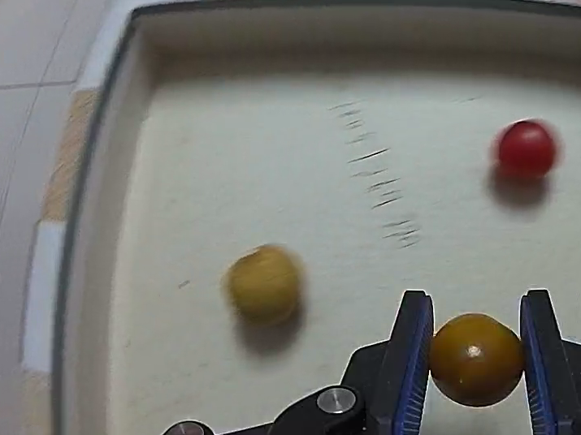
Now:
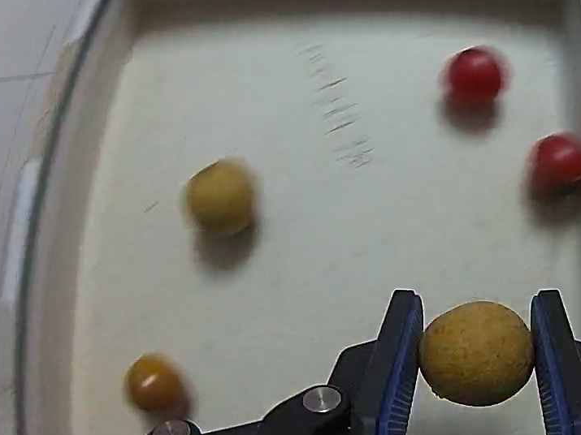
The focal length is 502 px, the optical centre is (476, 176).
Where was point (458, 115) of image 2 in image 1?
[507, 191]
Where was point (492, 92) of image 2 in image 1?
[543, 169]
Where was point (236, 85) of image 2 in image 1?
[266, 152]
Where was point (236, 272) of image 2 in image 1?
[281, 356]
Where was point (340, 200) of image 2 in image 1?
[383, 283]
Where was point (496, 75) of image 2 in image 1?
[548, 151]
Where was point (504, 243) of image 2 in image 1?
hidden
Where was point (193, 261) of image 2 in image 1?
[235, 344]
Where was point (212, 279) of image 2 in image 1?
[256, 362]
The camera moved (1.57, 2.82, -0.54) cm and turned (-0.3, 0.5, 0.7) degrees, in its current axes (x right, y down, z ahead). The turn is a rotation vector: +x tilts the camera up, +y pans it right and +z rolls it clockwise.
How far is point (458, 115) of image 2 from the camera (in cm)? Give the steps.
Same point in image 1: (507, 191)
Lens distortion: small
With the camera's turn undone = (507, 191) rotated by (0.3, -0.5, -0.7) degrees = (503, 188)
Disparity in y = 188 - 115 = 73 px
Pixels from centre = 188 - 176 = 12 px
Depth = (focal length × move down - pixels from centre × move ahead) / disparity = (502 × 2.82 - 12 × (-0.54)) / 73 = (1415.64 - (-6.48)) / 73 = 1422.12 / 73 = 19.5 cm
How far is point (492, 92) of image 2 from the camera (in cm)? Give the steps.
Same point in image 1: (543, 169)
Lens distortion: small
With the camera's turn undone = (543, 169) rotated by (0.3, -0.5, -0.7) degrees = (538, 166)
Disparity in y = 166 - 92 = 74 px
Pixels from centre = 166 - 176 = -10 px
Depth = (focal length × move down - pixels from centre × move ahead) / disparity = (502 × 2.82 - (-10) × (-0.54)) / 74 = (1415.64 - 5.4) / 74 = 1410.24 / 74 = 19.1 cm
